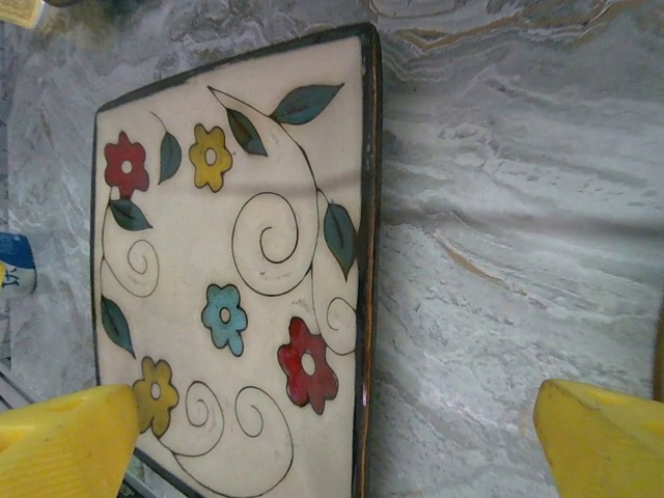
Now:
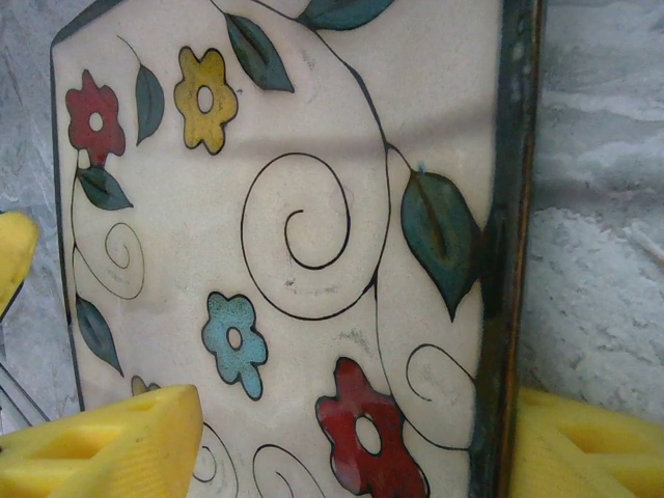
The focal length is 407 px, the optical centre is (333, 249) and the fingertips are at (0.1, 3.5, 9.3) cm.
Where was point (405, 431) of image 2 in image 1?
[326, 353]
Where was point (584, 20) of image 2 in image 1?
[412, 128]
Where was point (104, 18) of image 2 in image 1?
[142, 100]
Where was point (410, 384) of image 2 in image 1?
[328, 324]
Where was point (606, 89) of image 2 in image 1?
[423, 163]
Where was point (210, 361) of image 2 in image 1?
[206, 334]
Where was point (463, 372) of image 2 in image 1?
[351, 309]
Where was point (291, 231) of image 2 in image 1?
[264, 240]
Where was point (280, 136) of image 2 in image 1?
[258, 182]
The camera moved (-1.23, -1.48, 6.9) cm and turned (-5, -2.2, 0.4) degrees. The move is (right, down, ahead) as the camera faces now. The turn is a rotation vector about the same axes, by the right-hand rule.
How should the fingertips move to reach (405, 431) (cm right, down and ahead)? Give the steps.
Match in image 1: (326, 353)
Lens distortion: small
With the camera's turn undone = (326, 353) rotated by (5, 2.2, -0.4) degrees = (342, 316)
Shift in y = 316 − 431 = -115 px
Pixels from centre = 316 − 249 = 67 px
Depth = (focal length × move down − pixels from centre × move ahead) ÷ shift = (407 × (-1.48) − 67 × 6.9) ÷ (-115) = (-602.36 − 462.3) ÷ (-115) = -1064.66 ÷ (-115) = 9.3 cm
Right of the camera = (x − centre x) × depth ÷ focal length = (405 − 333) × 9.3 ÷ 407 = 1.6 cm
Down from the camera = (y − centre y) × depth ÷ focal length = (431 − 249) × 9.3 ÷ 407 = 4.2 cm
Offset = (right, down, depth) − fingertips = (1.6, 4.2, 9.3) − (0.1, 3.5, 9.3) = (1.5, 0.7, 0.0) cm
Between the fingers? yes
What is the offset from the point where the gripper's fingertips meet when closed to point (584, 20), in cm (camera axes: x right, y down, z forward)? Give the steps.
Match in image 1: (412, 128)
Lens distortion: small
With the camera's turn undone = (412, 128) rotated by (5, 2.2, -0.4) degrees = (430, 86)
Shift in x = 430 − 584 = -154 px
Pixels from centre = 430 − 333 = 97 px
Depth = (focal length × move right − pixels from centre × move ahead) ÷ shift = (407 × (-1.23) − 97 × 6.9) ÷ (-154) = (-500.61 − 669.3) ÷ (-154) = -1169.91 ÷ (-154) = 7.6 cm
Right of the camera = (x − centre x) × depth ÷ focal length = (584 − 333) × 7.6 ÷ 407 = 4.7 cm
Down from the camera = (y − centre y) × depth ÷ focal length = (20 − 249) × 7.6 ÷ 407 = -4.3 cm
Offset = (right, down, depth) − fingertips = (4.7, -4.3, 7.6) − (0.1, 3.5, 9.3) = (4.6, -7.8, -1.7) cm
Between the fingers? no
